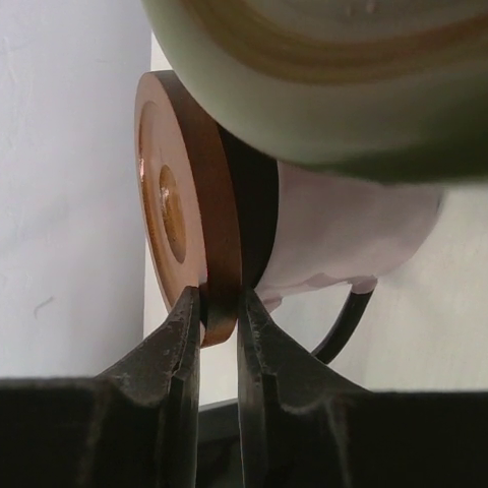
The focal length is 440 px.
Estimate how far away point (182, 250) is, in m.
0.17
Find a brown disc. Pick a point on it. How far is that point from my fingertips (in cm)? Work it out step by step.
Where the fingertips would meet: pixel (221, 294), depth ≈ 14.9 cm
Brown disc: pixel (185, 178), depth ≈ 13.6 cm
Ahead = object depth - fingertip depth = 13.6 - 14.9 = -1.3 cm
Right of the fingertips ≈ -1.1 cm
Down from the fingertips ≈ -3.7 cm
Straight-line distance = √(ahead² + right² + down²) = √((-1.3)² + (-1.1)² + (-3.7)²) = 4.1 cm
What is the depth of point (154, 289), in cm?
53.7
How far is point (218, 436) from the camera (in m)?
0.23
